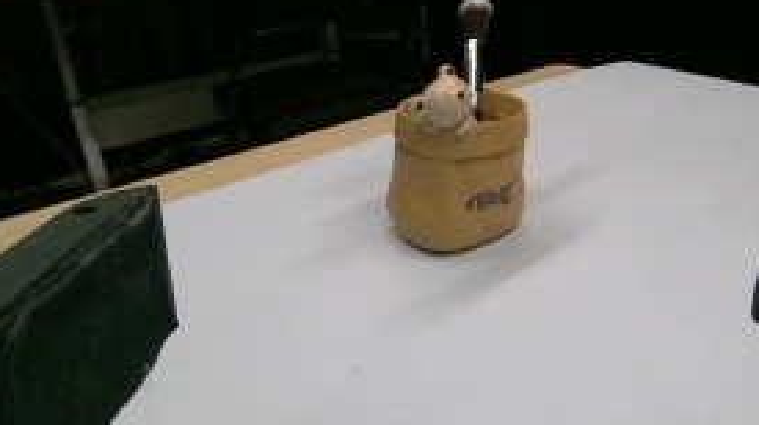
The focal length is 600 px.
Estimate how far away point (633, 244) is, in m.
0.354
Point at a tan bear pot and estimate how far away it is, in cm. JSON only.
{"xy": [456, 194], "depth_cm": 33.0}
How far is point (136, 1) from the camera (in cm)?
178.2
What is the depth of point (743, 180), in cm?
42.7
